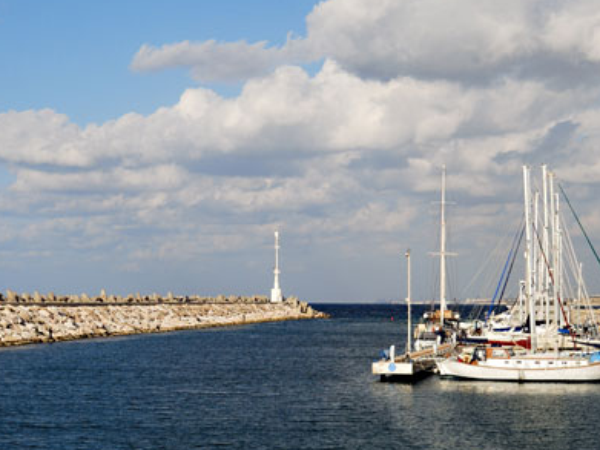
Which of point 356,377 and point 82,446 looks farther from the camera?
point 356,377

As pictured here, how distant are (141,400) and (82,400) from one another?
12.4ft

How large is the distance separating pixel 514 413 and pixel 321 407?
11362mm

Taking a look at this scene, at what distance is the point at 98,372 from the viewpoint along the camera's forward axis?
70650mm

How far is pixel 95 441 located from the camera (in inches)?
1637

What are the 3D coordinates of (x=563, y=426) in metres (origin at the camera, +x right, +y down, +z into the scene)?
(14.09, 10.74, 47.02)

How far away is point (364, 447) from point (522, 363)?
27.3 m

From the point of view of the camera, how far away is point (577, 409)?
5301cm

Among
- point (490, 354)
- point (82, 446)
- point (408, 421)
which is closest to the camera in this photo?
point (82, 446)

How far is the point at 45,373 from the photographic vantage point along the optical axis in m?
67.8

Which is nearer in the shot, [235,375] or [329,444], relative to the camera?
[329,444]

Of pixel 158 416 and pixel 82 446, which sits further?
pixel 158 416

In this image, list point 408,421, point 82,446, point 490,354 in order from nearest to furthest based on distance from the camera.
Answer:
1. point 82,446
2. point 408,421
3. point 490,354

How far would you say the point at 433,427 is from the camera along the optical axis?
46230 mm

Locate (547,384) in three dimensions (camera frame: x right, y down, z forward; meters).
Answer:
(18.25, 11.79, 64.97)

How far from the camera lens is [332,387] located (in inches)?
2496

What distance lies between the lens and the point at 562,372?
212ft

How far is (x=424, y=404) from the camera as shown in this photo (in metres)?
54.4

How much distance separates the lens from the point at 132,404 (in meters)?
54.0

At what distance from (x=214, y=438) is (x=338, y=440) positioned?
6103 mm

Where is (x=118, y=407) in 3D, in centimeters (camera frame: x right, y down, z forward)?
(-1096, 1105, 5246)

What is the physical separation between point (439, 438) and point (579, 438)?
6921 millimetres

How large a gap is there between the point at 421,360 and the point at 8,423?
34.7 metres
